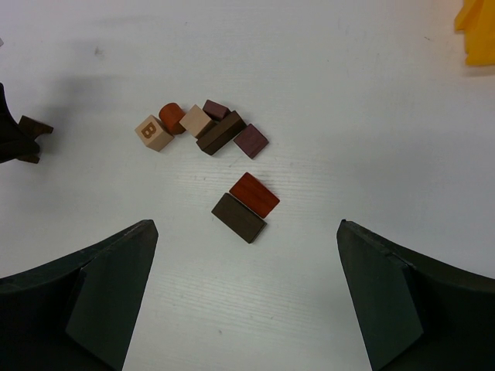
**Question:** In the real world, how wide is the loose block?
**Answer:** roughly 2.9 cm

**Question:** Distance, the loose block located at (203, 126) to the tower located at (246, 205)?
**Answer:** About 10.6 cm, straight-line.

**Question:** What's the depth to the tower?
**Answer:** Around 34.2 cm.

